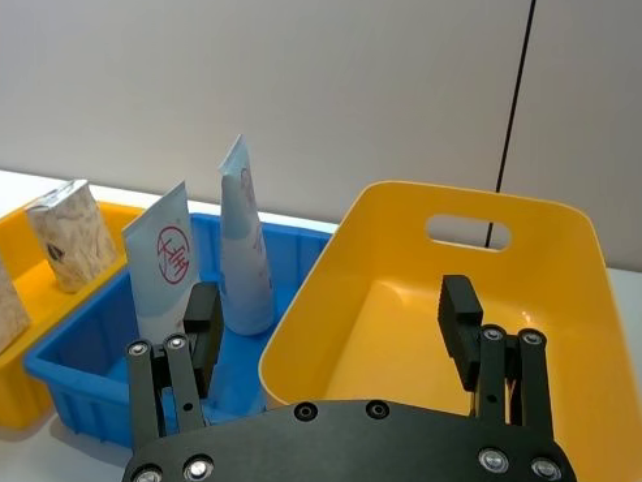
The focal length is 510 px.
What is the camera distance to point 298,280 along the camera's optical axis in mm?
499

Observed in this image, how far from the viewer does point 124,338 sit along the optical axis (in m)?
0.428

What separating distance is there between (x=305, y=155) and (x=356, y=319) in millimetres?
231

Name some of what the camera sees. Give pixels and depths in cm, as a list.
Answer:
- basket (582, 375): 33.7 cm

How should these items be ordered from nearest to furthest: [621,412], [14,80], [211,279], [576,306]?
1. [621,412]
2. [576,306]
3. [211,279]
4. [14,80]

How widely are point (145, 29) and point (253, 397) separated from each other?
0.437m

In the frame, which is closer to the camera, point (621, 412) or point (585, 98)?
point (621, 412)

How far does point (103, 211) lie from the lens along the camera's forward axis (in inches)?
21.01

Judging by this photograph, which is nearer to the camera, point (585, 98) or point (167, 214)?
point (167, 214)

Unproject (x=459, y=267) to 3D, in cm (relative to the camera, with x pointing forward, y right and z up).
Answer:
(45.9, 12.3, -2.4)

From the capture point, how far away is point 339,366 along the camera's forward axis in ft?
1.320

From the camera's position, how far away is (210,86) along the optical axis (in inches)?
23.27

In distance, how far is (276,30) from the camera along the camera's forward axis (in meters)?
0.530

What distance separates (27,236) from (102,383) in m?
0.281

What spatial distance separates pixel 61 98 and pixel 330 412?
2.264ft

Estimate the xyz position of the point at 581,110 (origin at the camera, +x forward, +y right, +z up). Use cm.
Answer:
(47.7, 24.3, 12.2)

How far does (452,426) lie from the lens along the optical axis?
0.116 m

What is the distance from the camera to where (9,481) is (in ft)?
1.104
